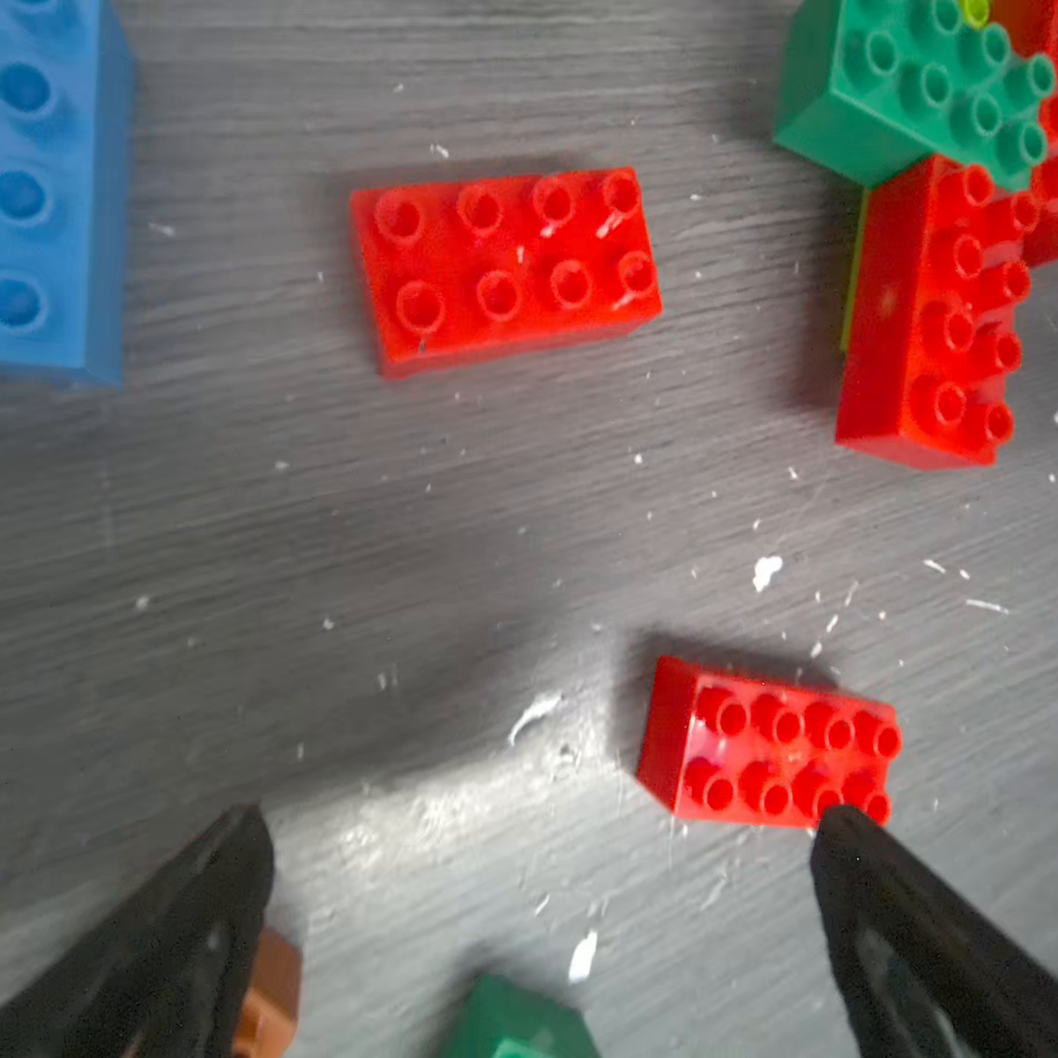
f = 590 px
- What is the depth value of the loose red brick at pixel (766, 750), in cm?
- 14.4 centimeters
